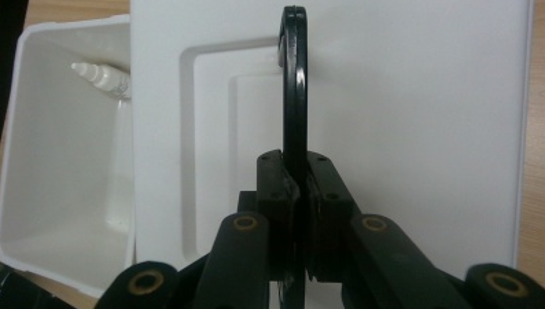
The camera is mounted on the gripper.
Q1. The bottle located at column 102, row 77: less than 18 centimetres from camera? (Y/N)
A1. N

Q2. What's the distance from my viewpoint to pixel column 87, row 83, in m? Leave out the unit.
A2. 0.355

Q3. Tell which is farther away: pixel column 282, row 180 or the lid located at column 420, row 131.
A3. lid located at column 420, row 131

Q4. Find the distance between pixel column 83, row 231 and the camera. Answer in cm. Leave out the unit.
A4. 36.1

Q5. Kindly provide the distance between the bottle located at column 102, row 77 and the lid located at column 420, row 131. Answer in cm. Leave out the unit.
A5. 34.8

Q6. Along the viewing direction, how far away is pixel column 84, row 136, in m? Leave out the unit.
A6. 0.361

